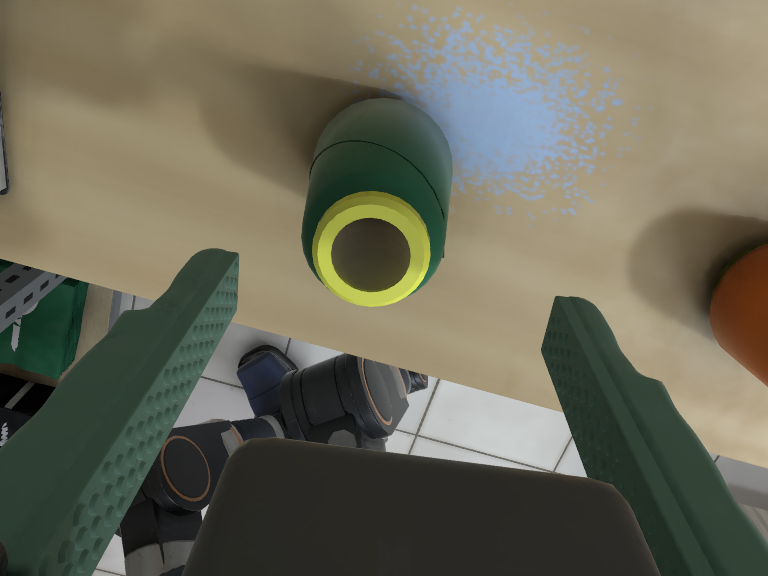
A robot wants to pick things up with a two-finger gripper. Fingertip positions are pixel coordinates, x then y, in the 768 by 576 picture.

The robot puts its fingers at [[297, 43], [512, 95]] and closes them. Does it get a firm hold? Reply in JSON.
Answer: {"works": false, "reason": "misses"}

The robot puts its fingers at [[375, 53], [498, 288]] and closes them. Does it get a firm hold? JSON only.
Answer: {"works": false, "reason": "slips"}

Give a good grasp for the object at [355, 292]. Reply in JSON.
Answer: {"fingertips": [[279, 187], [478, 225]]}

